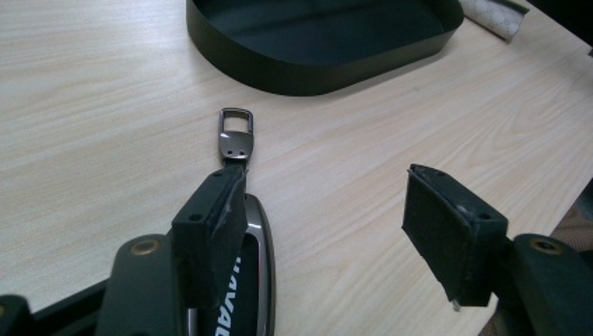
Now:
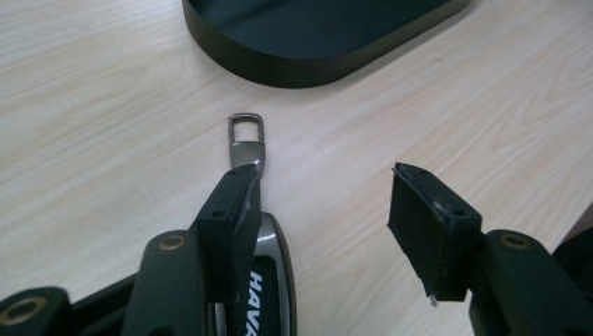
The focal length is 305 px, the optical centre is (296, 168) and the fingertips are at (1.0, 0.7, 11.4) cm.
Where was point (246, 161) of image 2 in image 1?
[233, 152]
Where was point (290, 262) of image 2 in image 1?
[272, 249]
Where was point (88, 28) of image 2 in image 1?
[92, 21]
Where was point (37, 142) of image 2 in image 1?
[17, 109]
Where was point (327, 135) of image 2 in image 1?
[314, 138]
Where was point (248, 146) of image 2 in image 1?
[237, 137]
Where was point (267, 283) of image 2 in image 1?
[246, 264]
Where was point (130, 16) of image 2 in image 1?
[135, 17]
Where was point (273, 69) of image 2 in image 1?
[267, 72]
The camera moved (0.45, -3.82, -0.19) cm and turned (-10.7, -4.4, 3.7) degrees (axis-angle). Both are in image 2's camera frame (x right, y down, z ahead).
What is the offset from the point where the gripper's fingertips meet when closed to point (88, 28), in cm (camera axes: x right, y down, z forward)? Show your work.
In image 1: (92, 21)
Lens distortion: small
With the camera's turn undone = (92, 21) rotated by (10.7, 4.4, -3.7) degrees = (93, -33)
Shift in y = -33 - 28 = -61 px
Pixels from centre = -33 - 168 = -201 px
Depth = (focal length * move down - pixels from centre * move ahead) / shift = (305 * (-3.82) - (-201) * (-0.19)) / (-61) = (-1165.1 - 38.19) / (-61) = -1203.29 / (-61) = 19.7 cm
Right of the camera ~ -13.6 cm
Down from the camera ~ -9.2 cm
Offset = (right, down, depth) - fingertips = (-13.6, -9.2, 19.7) - (1.0, 0.7, 11.4) = (-14.6, -9.9, 8.3) cm
Between the fingers? no
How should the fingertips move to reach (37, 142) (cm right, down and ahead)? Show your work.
In image 1: (17, 109)
Lens distortion: small
With the camera's turn undone = (17, 109) rotated by (10.7, 4.4, -3.7) degrees = (41, 71)
Shift in y = 71 - 142 = -71 px
Pixels from centre = 71 - 168 = -97 px
Depth = (focal length * move down - pixels from centre * move ahead) / shift = (305 * (-3.82) - (-97) * (-0.19)) / (-71) = (-1165.1 - 18.43) / (-71) = -1183.53 / (-71) = 16.7 cm
Right of the camera ~ -14.4 cm
Down from the camera ~ -1.5 cm
Offset = (right, down, depth) - fingertips = (-14.4, -1.5, 16.7) - (1.0, 0.7, 11.4) = (-15.4, -2.2, 5.3) cm
Between the fingers? no
